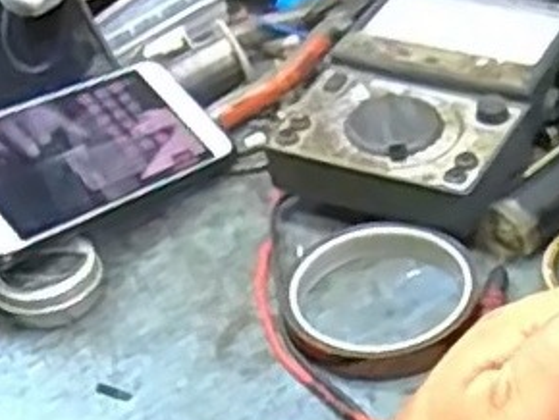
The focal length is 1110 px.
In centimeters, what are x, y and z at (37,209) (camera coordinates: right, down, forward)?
(-11.7, 0.0, 55.3)

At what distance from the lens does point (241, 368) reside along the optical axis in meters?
0.494

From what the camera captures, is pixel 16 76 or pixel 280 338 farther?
pixel 16 76

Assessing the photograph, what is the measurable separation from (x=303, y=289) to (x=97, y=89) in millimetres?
166

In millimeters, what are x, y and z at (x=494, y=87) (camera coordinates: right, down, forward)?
(108, -62, 558)

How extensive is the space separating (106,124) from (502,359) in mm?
313

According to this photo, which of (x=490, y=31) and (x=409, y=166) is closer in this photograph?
(x=409, y=166)

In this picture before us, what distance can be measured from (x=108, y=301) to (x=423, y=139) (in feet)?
0.559

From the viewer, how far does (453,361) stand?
0.352m

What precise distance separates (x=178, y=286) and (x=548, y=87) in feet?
0.721

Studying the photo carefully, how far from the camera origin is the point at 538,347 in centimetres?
33.7

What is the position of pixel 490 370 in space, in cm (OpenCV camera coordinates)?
(6.5, 5.0, 33.7)

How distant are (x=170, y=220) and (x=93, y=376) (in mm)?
113

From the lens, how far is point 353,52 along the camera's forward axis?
59.6 centimetres

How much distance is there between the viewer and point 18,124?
1.887 feet

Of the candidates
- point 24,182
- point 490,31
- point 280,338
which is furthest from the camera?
point 490,31

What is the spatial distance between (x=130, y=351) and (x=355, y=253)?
117 millimetres

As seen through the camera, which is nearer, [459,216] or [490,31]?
[459,216]

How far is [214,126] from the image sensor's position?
62.7 cm

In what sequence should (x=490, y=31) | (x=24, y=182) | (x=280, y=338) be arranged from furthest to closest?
(x=490, y=31) → (x=24, y=182) → (x=280, y=338)

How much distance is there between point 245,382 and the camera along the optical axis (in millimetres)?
486

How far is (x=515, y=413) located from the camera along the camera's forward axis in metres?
0.327

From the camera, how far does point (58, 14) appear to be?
0.690m
